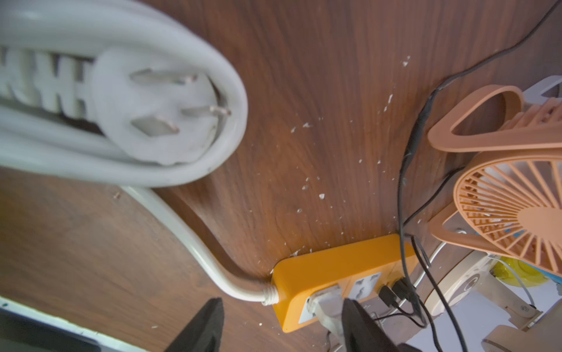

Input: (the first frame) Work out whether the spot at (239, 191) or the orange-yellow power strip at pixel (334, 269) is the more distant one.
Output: The orange-yellow power strip at pixel (334, 269)
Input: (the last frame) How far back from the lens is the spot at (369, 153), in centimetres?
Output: About 15.6cm
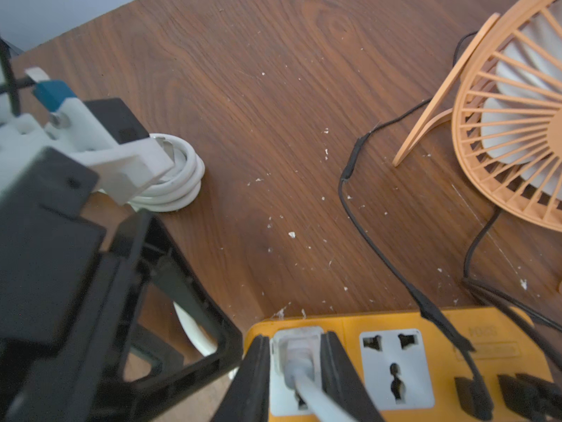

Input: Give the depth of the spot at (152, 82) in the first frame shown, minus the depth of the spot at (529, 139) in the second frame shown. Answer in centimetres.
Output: -6.7cm
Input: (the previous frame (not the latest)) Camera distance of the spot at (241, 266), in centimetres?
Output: About 14.8cm
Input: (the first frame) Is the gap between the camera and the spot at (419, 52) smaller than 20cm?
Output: Yes
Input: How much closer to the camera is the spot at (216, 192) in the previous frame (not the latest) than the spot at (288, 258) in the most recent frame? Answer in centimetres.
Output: 6.4cm
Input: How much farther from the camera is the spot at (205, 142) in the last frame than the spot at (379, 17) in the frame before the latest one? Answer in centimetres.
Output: 10.9cm
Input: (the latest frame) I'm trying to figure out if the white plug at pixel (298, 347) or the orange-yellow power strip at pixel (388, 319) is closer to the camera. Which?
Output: The white plug
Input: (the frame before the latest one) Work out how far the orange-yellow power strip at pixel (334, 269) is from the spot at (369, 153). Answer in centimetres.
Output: About 9.5cm
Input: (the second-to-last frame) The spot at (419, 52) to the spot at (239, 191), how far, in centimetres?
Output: About 14.5cm
